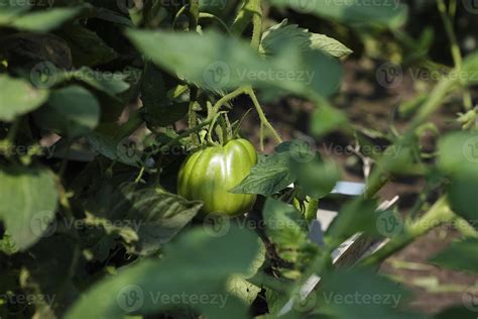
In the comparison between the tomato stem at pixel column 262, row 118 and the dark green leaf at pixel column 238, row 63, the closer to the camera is the dark green leaf.
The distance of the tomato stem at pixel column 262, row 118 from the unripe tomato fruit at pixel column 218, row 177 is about 8.4 cm.
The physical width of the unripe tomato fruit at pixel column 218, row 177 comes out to 7.4 cm.
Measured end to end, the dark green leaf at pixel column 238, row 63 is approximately 12.6 cm.
